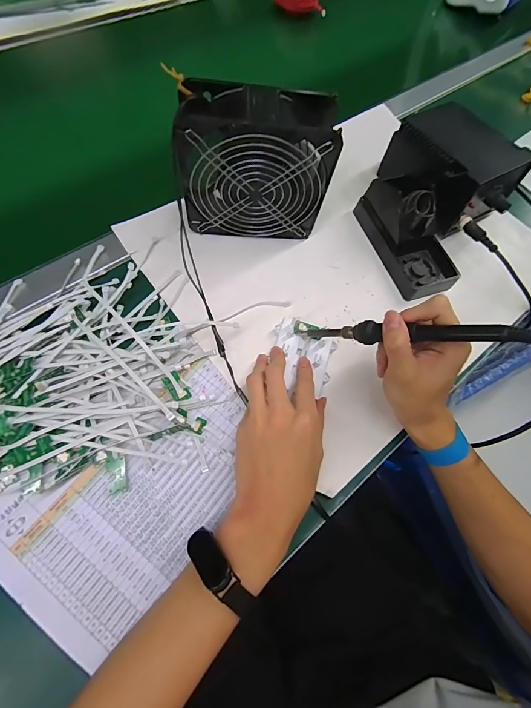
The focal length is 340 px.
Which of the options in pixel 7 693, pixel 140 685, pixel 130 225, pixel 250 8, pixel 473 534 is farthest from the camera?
pixel 250 8

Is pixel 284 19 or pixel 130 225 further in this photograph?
pixel 284 19

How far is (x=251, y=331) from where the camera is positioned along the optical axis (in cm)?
37.6

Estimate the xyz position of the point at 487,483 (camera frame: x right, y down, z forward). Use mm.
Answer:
(209, 120, 321)

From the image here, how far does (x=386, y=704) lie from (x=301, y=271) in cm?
46.3

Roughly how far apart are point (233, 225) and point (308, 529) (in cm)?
33.3

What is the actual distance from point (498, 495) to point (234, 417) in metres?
0.261

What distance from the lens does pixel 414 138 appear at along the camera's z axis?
417 mm

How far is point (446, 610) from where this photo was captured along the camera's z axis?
0.730m

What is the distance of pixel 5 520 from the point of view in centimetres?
28.7

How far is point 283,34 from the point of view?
762 millimetres

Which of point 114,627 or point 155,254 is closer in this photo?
point 114,627

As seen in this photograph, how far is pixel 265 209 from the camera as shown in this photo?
14.73 inches

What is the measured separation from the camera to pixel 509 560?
0.327m

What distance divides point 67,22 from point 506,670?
4.496ft

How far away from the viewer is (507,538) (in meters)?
0.324

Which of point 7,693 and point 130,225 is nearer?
point 7,693

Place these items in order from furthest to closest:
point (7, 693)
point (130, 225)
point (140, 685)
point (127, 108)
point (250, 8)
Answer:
point (127, 108) > point (250, 8) > point (130, 225) > point (7, 693) > point (140, 685)

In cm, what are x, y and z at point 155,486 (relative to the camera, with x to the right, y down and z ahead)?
(-9.9, 11.8, 31.1)

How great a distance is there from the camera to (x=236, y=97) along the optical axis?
30.2cm

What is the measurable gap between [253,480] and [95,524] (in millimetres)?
143

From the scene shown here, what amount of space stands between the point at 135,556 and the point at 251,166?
0.364 m

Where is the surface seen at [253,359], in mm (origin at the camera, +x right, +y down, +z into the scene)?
(-13, 5, 357)
